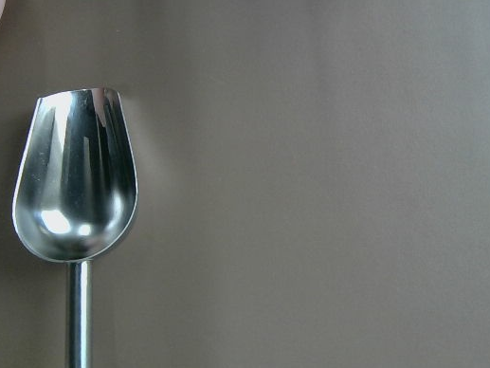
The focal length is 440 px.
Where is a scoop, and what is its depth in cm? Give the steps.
Location: (77, 174)
Edges: (12, 217), (118, 240)
Apparent span = √((118 − 12)² + (240 − 217)²) = 108 px
Physical span ≈ 8.3 cm
Depth = focal length × physical span / apparent span = 440 × 8.3 / 108 = 33.8 cm
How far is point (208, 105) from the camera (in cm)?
38.5
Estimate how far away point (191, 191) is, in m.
0.378
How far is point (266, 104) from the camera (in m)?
0.384
